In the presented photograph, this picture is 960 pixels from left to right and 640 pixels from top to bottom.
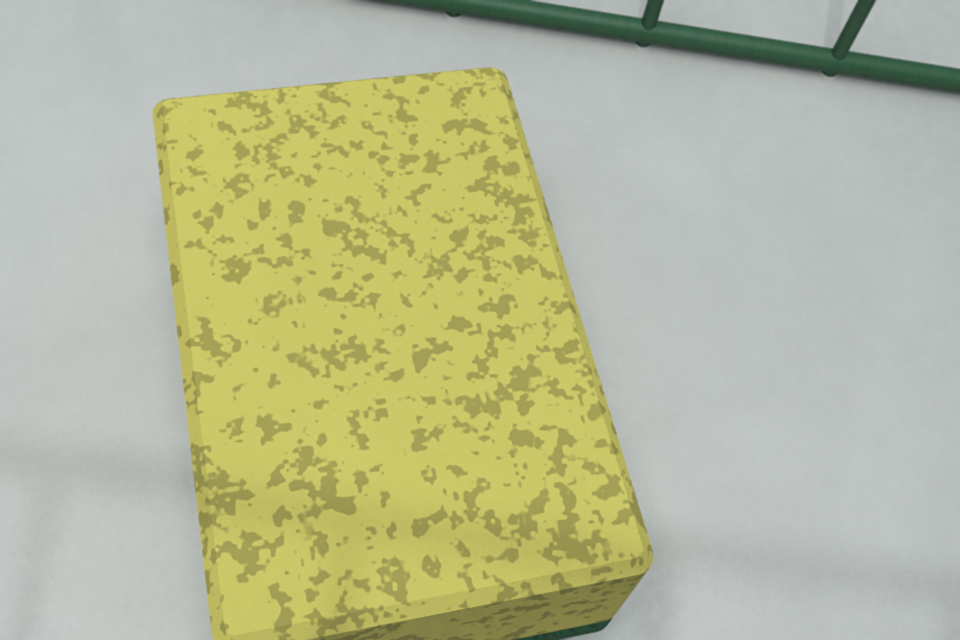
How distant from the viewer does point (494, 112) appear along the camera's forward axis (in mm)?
212

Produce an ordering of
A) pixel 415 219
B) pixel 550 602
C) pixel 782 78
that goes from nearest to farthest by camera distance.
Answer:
pixel 550 602
pixel 415 219
pixel 782 78

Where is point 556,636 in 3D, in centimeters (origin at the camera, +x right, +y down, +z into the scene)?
(1.3, 5.4, 19.6)

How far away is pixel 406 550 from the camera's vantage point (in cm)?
16.9

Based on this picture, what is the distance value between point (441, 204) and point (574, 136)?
0.066 m

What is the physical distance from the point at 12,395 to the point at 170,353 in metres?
0.029

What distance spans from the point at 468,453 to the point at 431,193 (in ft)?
0.162

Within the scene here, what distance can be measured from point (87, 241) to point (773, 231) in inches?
5.62

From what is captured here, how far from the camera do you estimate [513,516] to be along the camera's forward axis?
0.568ft

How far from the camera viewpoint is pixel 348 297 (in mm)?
189

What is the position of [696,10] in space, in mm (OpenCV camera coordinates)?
(53, -75, 281)

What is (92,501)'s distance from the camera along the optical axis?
0.666 ft

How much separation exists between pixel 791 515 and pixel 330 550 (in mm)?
94

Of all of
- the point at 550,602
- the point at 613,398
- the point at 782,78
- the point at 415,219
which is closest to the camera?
the point at 550,602

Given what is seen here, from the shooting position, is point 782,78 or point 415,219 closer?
point 415,219

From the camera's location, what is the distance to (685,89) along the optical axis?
0.267 meters

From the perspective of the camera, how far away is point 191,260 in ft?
0.622

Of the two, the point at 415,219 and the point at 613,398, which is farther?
the point at 613,398

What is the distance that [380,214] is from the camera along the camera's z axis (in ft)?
0.650

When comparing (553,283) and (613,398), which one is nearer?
(553,283)

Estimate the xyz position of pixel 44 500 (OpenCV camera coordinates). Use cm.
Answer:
(-7.6, 3.2, 20.2)

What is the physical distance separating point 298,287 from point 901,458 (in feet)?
0.399

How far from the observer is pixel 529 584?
0.169 meters
